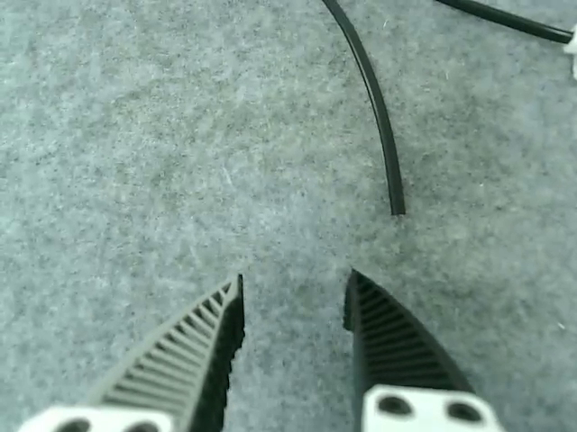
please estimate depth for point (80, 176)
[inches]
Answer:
Roughly 6.9 inches.
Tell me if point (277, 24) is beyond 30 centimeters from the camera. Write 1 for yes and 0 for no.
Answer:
0
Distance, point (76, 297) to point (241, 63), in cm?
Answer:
Roughly 12.2 centimeters in a straight line.
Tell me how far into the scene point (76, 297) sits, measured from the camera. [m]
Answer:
0.161 meters, roughly.
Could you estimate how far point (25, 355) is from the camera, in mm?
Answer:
Close to 155 millimeters.
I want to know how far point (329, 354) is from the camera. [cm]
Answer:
Roughly 14.9 centimeters from the viewpoint.
